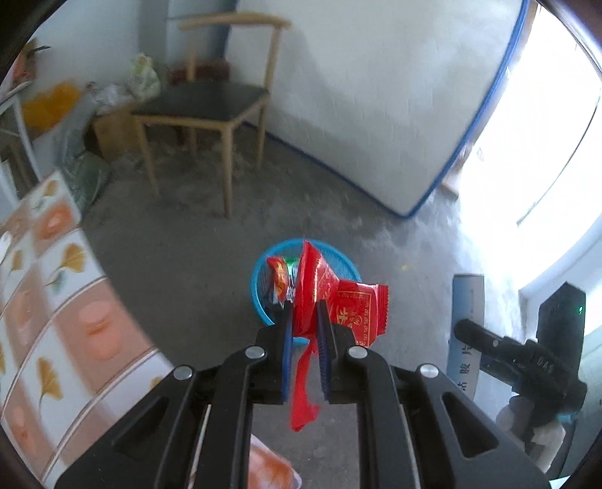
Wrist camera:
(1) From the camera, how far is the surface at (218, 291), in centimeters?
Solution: About 67.5 cm.
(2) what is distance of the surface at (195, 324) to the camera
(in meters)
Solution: About 0.604 m.
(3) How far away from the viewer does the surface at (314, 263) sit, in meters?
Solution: About 0.129 m.
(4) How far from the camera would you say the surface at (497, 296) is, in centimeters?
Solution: About 90.3 cm.
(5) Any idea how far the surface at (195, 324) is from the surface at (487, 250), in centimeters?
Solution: About 156.1 cm.
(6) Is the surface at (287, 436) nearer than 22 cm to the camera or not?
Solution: No.
